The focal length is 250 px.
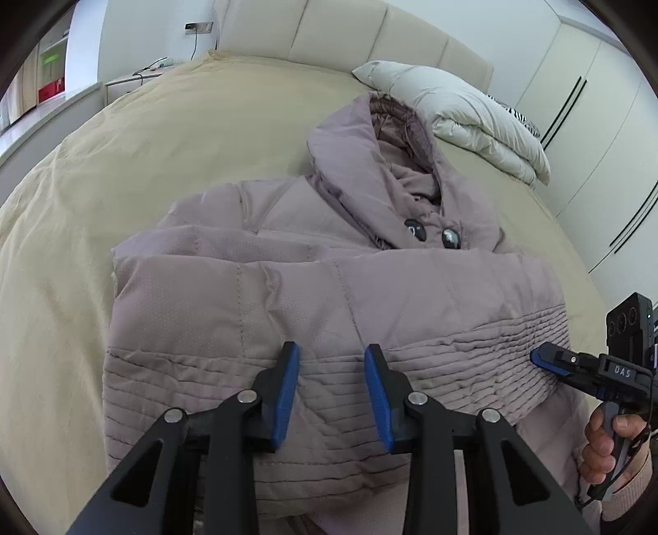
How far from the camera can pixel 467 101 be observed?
59.3 centimetres

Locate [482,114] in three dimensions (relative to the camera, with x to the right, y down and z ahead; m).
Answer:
(0.541, -0.601, 0.614)

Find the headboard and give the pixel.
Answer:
(350, 37)

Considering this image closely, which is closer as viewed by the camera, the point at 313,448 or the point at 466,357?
the point at 313,448

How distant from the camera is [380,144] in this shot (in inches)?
13.99

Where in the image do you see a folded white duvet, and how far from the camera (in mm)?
(464,115), 611 mm

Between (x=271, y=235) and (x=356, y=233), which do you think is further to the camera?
(x=356, y=233)

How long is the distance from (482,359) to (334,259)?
123mm

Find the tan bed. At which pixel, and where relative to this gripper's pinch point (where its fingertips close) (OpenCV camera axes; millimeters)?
(144, 164), offset (-213, -174, 77)

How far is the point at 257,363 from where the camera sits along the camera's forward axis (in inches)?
4.28

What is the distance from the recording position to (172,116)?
0.960ft

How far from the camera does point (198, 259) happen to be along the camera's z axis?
11.6cm

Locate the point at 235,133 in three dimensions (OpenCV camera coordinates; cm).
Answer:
(-13.5, -21.8, 29.6)

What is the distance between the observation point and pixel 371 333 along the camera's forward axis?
134 millimetres

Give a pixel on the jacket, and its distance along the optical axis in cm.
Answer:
[329,288], 13.9 cm

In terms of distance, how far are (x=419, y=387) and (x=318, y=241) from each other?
0.117 metres

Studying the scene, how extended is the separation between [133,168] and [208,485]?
31.1cm

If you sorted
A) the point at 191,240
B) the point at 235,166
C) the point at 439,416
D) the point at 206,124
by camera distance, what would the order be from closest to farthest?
the point at 439,416, the point at 191,240, the point at 235,166, the point at 206,124

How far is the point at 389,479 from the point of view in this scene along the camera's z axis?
92mm

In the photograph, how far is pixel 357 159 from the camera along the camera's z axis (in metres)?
0.223

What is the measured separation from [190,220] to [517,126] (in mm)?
1179
